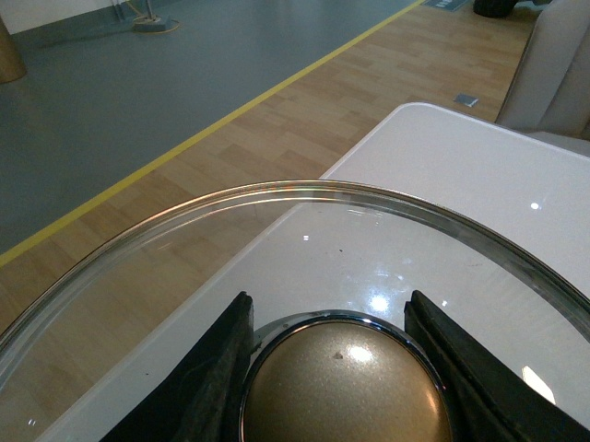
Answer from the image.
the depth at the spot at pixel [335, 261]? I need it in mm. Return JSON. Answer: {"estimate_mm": 191}
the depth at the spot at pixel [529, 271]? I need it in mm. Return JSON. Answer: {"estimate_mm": 155}
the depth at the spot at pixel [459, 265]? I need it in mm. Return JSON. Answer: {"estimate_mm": 170}
